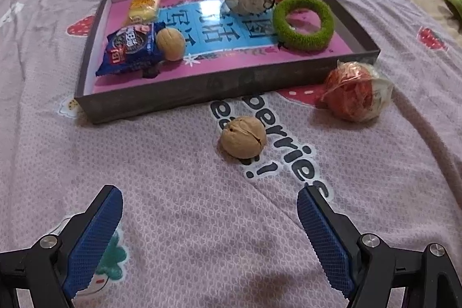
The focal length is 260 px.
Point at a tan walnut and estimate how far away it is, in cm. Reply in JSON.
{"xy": [242, 142], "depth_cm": 17.6}
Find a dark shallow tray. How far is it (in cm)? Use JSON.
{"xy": [225, 84], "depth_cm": 21.5}
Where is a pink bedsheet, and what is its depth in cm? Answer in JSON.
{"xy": [10, 125], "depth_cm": 20.9}
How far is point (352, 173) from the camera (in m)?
0.166
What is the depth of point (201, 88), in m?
0.214
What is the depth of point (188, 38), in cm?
27.8
